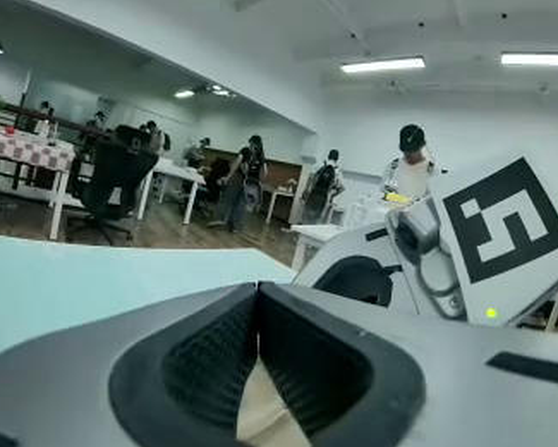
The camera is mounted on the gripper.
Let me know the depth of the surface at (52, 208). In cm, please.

Approx. 214.3 cm

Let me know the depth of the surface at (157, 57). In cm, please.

Approx. 256.0 cm

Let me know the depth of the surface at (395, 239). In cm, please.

Approx. 16.9 cm

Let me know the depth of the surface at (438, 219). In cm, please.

Approx. 14.1 cm

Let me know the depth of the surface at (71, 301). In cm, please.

Approx. 29.6 cm

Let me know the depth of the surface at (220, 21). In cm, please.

Approx. 287.8 cm

